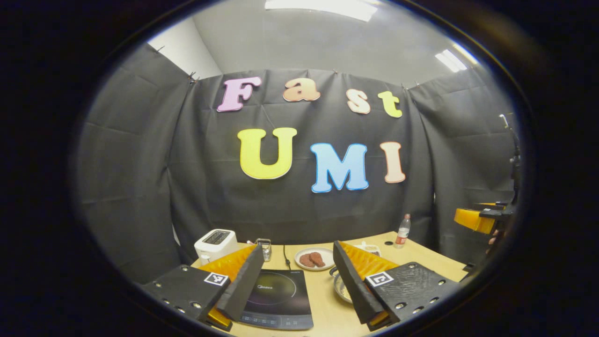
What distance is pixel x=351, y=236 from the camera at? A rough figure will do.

It's roughly 88 cm from the lens.

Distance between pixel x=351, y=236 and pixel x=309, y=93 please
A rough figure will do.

Around 115 cm, point to point.

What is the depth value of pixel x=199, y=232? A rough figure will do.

Looks like 77 cm.

